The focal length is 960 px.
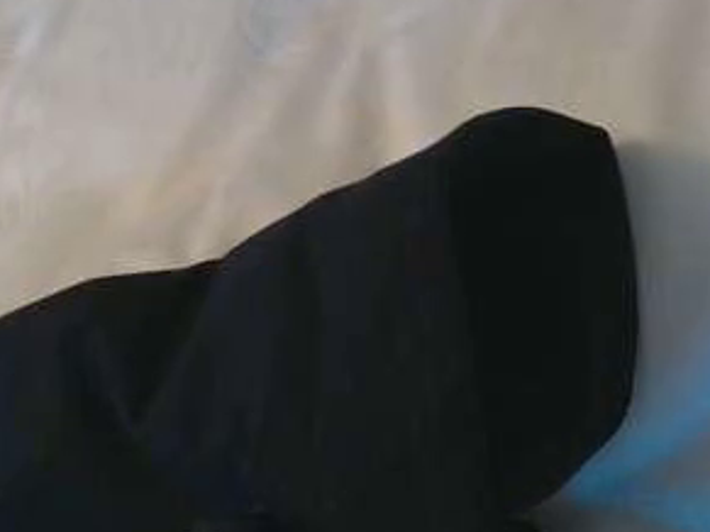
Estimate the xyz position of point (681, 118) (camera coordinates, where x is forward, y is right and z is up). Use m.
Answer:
(0.233, 0.078, 0.035)

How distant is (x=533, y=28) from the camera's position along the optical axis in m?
0.29

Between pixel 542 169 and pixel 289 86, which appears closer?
pixel 542 169

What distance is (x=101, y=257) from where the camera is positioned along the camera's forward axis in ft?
1.31

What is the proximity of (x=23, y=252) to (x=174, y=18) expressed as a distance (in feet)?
0.44

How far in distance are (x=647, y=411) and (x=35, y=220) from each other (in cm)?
33.6

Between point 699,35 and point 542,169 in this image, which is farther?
point 699,35

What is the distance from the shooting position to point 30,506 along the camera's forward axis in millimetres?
268

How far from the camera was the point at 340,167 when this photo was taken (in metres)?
0.32

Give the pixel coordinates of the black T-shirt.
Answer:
[281, 364]

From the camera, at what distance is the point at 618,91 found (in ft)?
0.83

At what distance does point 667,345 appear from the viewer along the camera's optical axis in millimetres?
198

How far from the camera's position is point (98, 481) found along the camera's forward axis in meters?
0.26

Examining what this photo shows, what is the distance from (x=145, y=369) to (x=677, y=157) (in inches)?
5.90

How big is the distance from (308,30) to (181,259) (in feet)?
0.35

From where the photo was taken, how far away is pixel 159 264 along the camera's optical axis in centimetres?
36.2

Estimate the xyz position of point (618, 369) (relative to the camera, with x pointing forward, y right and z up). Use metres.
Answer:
(0.196, 0.053, -0.021)
